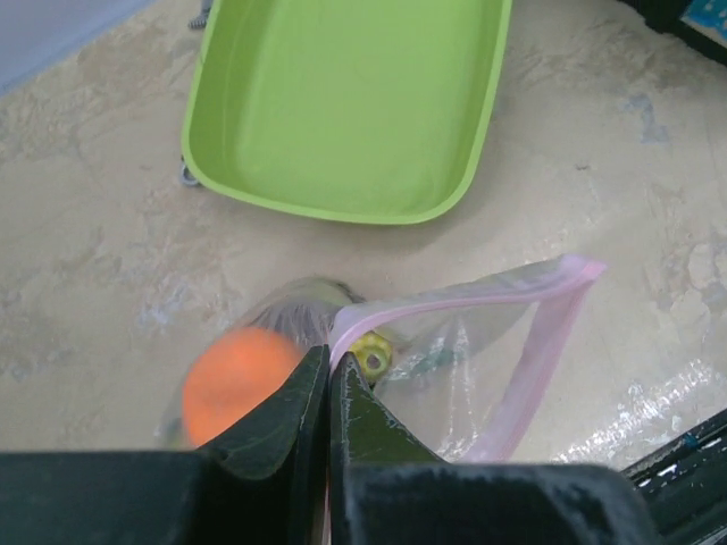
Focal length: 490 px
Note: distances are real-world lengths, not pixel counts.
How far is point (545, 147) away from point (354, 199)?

~202 mm.

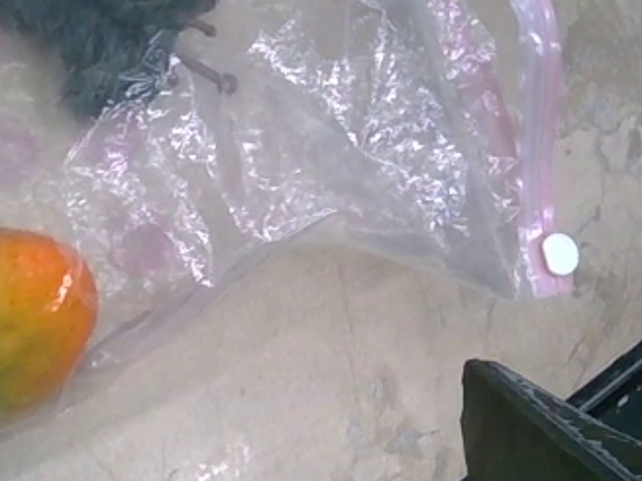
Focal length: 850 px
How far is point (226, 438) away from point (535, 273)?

~130 mm.

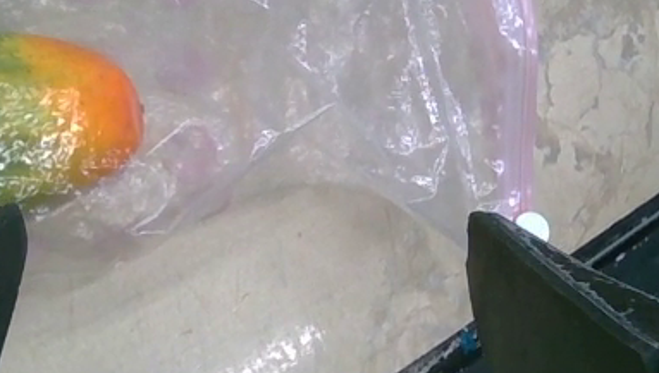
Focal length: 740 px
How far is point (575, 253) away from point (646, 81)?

~152 mm.

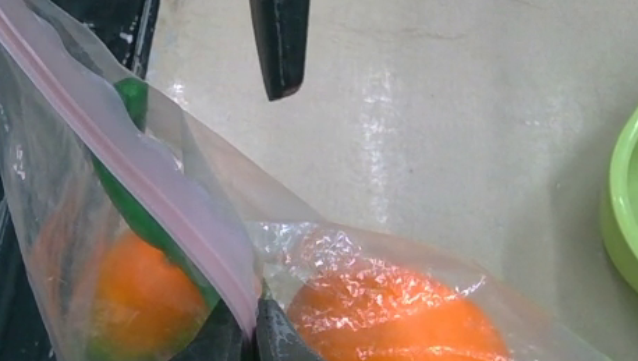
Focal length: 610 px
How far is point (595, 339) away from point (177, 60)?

~316 mm.

